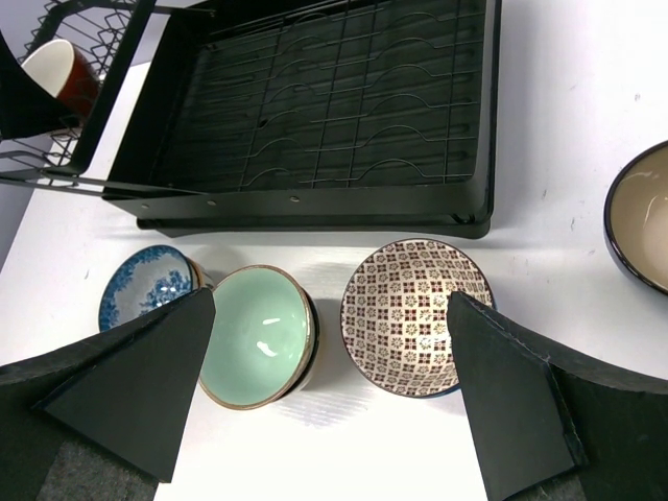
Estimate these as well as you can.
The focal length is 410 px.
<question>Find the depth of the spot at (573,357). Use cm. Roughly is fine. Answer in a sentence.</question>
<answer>Seen from the camera, the spot at (573,357) lies at a depth of 9 centimeters.</answer>
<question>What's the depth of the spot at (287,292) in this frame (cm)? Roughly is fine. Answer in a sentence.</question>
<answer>The z-distance from the camera to the spot at (287,292) is 36 centimeters.</answer>
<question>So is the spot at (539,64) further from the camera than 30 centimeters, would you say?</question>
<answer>Yes</answer>
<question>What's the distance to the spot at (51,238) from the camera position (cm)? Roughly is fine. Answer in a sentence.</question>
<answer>From the viewpoint of this photo, the spot at (51,238) is 65 centimeters away.</answer>
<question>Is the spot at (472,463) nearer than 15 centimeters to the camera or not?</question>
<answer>No</answer>
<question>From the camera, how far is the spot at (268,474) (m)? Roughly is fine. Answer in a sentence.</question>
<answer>The spot at (268,474) is at a depth of 0.38 meters.</answer>
